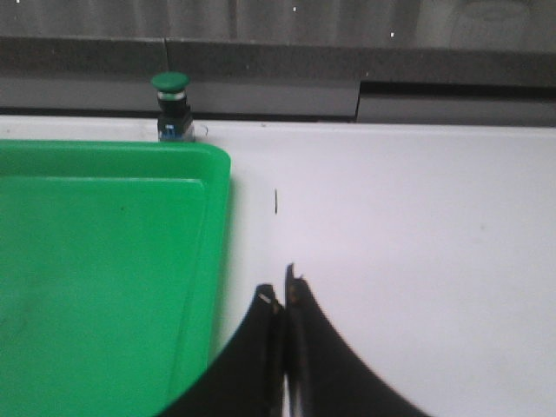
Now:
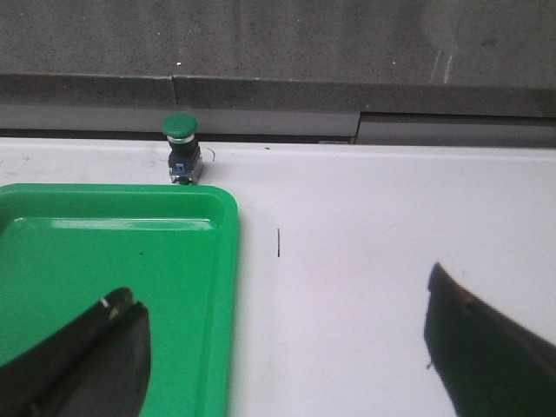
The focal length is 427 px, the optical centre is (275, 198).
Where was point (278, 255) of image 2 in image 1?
[275, 212]
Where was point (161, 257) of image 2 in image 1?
[144, 211]
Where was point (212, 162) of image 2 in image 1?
[205, 136]
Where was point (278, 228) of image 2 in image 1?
[275, 189]
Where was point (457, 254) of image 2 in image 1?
[472, 212]
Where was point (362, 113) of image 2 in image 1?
[362, 85]
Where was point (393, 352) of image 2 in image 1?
[408, 300]
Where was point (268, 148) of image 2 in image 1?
[264, 125]
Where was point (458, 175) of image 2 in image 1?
[465, 146]
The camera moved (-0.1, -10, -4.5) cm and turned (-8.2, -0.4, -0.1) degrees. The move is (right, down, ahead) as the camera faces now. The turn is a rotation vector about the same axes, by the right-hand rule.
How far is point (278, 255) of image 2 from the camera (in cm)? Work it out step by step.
Same point in image 1: (275, 212)
Lens distortion: small
Corrected for the turn = (275, 212) rotated by (8.2, 0.4, 0.1) degrees = (278, 151)
Parallax in y = 151 - 255 = -104 px
Pixels from centre = 151 - 198 = -47 px
Depth = (focal length · move down - pixels from centre · move ahead) / parallax = (427 · (-10) - (-47) · (-4.5)) / (-104) = (-4270 - 211.5) / (-104) = -4481.5 / (-104) = 43.1 cm
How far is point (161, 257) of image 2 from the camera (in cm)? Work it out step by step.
Same point in image 1: (144, 211)
Lens distortion: small
Corrected for the turn = (144, 211) rotated by (8.2, 0.4, 0.1) degrees = (147, 149)
Parallax in y = 149 - 257 = -108 px
Pixels from centre = 149 - 198 = -49 px
Depth = (focal length · move down - pixels from centre · move ahead) / parallax = (427 · (-10) - (-49) · (-4.5)) / (-108) = (-4270 - 220.5) / (-108) = -4490.5 / (-108) = 41.6 cm
